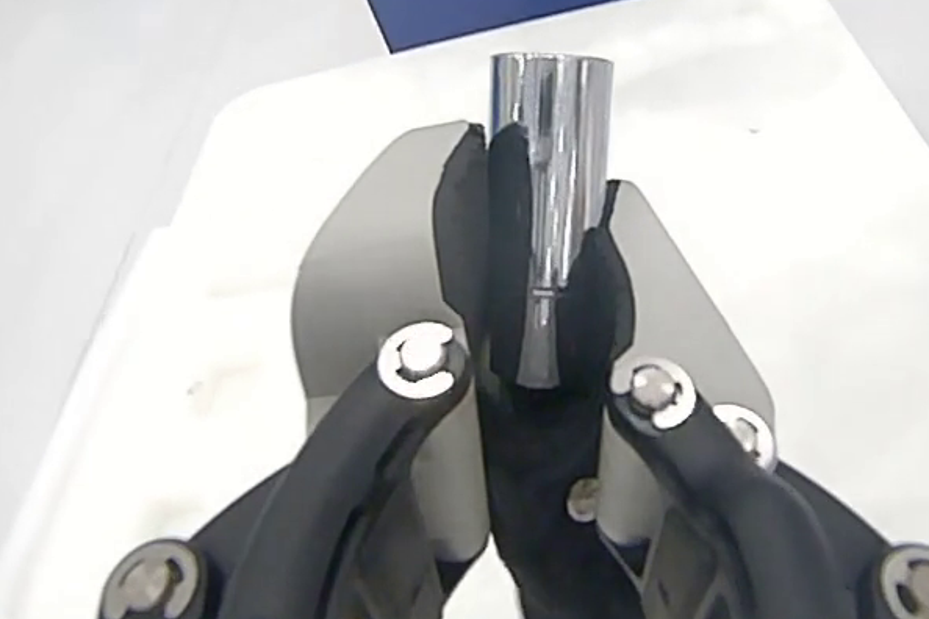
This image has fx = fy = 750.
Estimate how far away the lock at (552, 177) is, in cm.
11.5
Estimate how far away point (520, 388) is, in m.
0.113
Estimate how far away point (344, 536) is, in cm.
7.3
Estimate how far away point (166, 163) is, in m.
1.788
